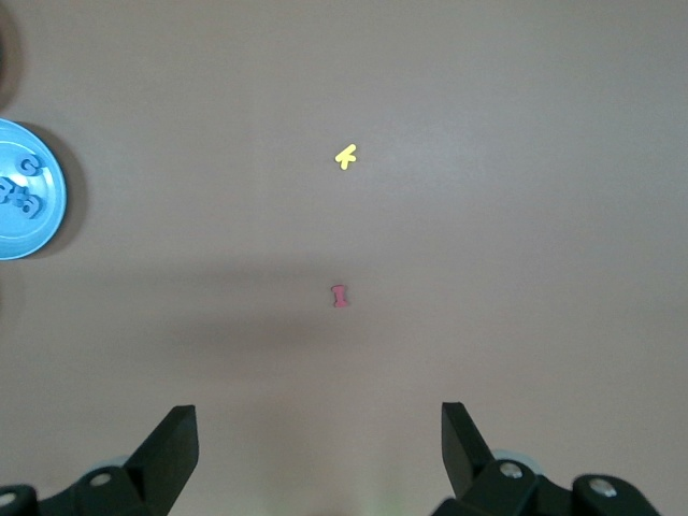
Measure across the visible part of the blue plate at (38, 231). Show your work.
Physical size ≈ 16.9 cm
Edges: (33, 133), (33, 253)
Size in pixels = 253 − 133 = 120 px
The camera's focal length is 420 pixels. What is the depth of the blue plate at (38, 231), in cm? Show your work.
Distance = focal length × physical size ÷ size in pixels = 420 × 16.9 ÷ 120 = 59.1 cm
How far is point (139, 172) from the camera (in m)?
0.60
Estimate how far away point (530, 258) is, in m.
0.61
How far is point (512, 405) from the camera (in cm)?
64.7
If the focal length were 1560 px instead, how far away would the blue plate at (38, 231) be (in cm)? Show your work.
Distance = focal length × physical size ÷ size in pixels = 1560 × 16.9 ÷ 120 = 219.7 cm
